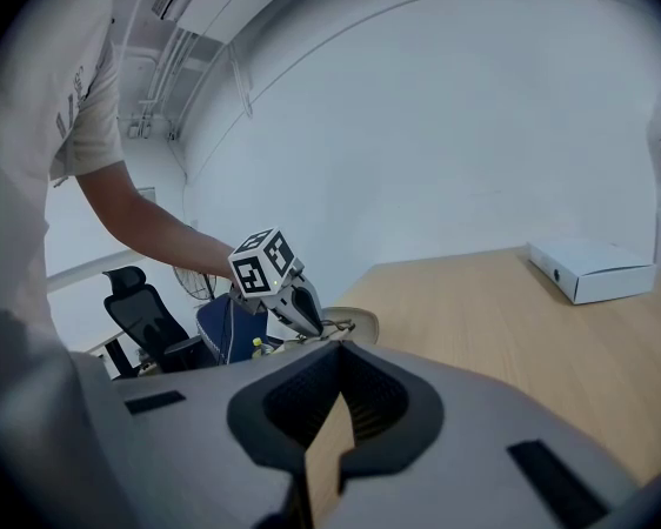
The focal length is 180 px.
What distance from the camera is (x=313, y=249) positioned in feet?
3.562

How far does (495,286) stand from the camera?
1.121 ft

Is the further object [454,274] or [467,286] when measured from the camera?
[454,274]

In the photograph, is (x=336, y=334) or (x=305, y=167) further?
(x=305, y=167)

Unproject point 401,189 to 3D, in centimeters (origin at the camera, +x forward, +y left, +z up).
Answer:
(71.5, -31.5, 33.4)

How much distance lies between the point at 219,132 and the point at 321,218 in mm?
1514

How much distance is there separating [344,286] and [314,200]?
20.80 inches

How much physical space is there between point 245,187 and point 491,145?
5.160 ft

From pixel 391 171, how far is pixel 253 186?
1025 mm

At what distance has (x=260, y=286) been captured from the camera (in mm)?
236

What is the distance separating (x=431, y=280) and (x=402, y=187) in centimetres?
44.2

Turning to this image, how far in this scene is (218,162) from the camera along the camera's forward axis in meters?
1.454

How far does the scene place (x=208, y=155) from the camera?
60.62 inches

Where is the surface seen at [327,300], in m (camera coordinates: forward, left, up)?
(1.147, 0.020, -0.234)

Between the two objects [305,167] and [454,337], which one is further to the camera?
[305,167]

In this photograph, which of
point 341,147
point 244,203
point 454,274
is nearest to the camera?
point 454,274

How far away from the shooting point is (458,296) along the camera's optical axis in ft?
1.224

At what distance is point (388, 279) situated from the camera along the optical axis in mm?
636

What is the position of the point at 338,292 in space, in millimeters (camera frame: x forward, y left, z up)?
(1079, -46, -170)

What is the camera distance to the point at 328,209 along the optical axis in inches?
37.25

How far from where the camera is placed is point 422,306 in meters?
0.391

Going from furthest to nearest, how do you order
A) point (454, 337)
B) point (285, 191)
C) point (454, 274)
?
point (285, 191)
point (454, 274)
point (454, 337)

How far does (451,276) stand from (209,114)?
2571 mm
